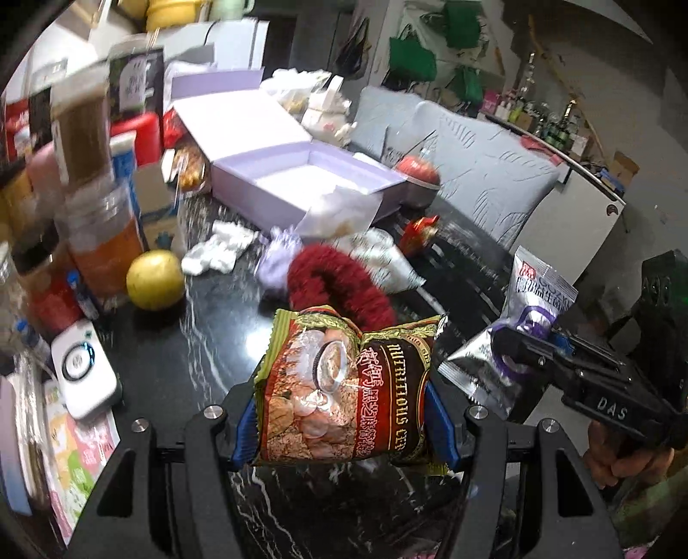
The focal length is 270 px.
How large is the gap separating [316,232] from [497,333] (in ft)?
0.59

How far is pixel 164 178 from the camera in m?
0.19

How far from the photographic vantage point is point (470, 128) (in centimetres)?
57.8

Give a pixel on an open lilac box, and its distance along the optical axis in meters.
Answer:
(301, 180), 0.438 meters

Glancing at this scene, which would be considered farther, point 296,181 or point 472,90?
point 472,90

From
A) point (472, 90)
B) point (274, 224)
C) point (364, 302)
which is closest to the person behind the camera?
point (364, 302)

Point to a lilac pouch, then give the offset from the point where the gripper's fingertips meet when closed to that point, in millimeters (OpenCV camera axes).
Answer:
(279,263), offset (-56, -59, 100)

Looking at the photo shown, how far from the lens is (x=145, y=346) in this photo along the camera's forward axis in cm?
18.0

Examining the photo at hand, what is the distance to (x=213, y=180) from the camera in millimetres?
350

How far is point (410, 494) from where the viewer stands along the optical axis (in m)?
0.14

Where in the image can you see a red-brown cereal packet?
(345,388)

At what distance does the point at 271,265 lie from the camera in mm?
228

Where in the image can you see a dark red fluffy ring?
[339,283]

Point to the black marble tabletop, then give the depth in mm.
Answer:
(206,356), 192 mm

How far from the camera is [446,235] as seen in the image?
1.319 feet

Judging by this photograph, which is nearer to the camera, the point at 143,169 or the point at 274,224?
the point at 143,169

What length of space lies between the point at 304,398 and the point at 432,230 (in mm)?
296

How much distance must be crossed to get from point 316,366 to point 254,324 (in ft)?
0.51

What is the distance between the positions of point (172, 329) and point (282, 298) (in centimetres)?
10.9

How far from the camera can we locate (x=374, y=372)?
85 mm

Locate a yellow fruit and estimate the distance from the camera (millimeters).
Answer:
(155, 279), 180 millimeters

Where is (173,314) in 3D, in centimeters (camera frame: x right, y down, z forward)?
(-15.9, 2.2, 21.0)

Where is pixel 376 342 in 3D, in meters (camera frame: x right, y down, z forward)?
(0.012, 0.018, 0.094)
